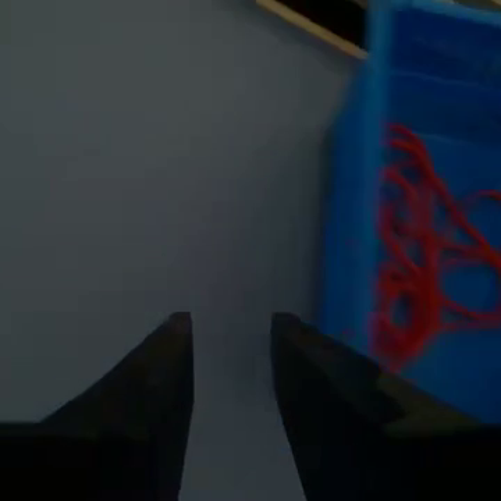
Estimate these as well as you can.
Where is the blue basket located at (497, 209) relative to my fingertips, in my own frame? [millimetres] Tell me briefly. The fingertips need to go 119 millimeters right, 6 millimeters up and 91 millimeters forward.
